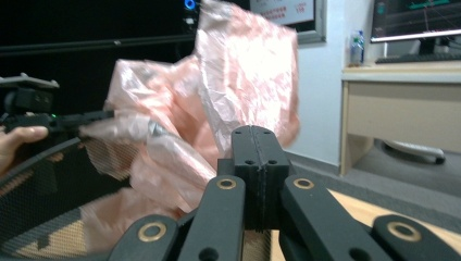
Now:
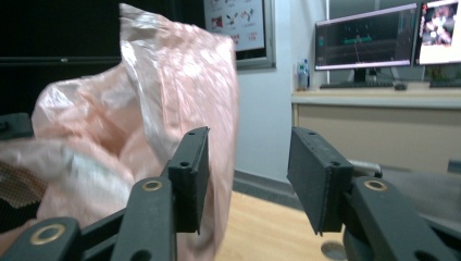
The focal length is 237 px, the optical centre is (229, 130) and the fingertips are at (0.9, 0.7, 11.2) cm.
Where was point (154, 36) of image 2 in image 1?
[227, 26]
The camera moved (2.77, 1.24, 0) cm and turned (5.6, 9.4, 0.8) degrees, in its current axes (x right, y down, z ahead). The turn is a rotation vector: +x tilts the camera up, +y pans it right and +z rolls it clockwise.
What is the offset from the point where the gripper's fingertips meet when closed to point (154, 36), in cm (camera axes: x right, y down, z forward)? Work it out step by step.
In image 1: (227, 26)
Lens distortion: small
Without the rotation = (227, 26) rotated by (-5.6, -9.4, -0.8) degrees = (187, 52)
Disparity in x = 187 − 154 = 33 px
Pixels from centre = 187 − 229 = -42 px
Depth = (focal length × move right − pixels from centre × move ahead) ÷ disparity = (237 × 2.77 − (-42) × 0) ÷ 33 = (656.49 − 0) ÷ 33 = 656.49 ÷ 33 = 19.9 cm
Right of the camera = (x − centre x) × depth ÷ focal length = (154 − 229) × 19.9 ÷ 237 = -6.3 cm
Down from the camera = (y − centre y) × depth ÷ focal length = (36 − 130) × 19.9 ÷ 237 = -7.9 cm
Offset = (right, down, depth) − fingertips = (-6.3, -7.9, 19.9) − (0.9, 0.7, 11.2) = (-7.2, -8.6, 8.7) cm
Between the fingers? no
